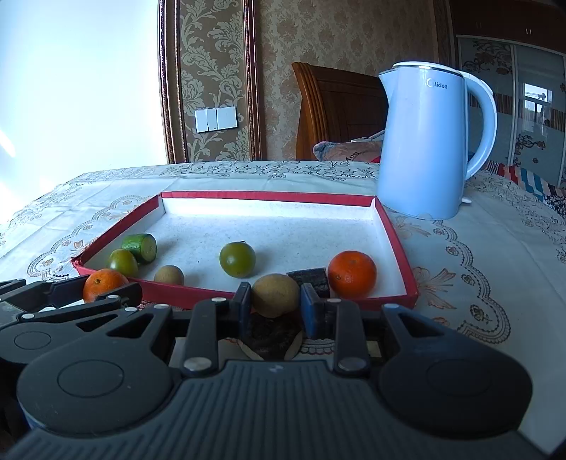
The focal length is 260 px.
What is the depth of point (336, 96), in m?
1.220
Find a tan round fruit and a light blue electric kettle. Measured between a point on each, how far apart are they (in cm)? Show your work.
Tan round fruit: at (275, 295), depth ≈ 13.3 cm
Light blue electric kettle: at (429, 145), depth ≈ 31.7 cm
Offset in the image plane ≈ 26.5 cm
Depth offset = 31.7 - 13.3 = 18.4 cm
Total distance = sqrt(offset in the image plane^2 + depth offset^2) = sqrt(26.5^2 + 18.4^2) = 32.3 cm
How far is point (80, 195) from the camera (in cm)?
51.5
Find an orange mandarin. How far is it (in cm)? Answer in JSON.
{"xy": [352, 274], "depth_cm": 20.3}
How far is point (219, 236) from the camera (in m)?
0.320
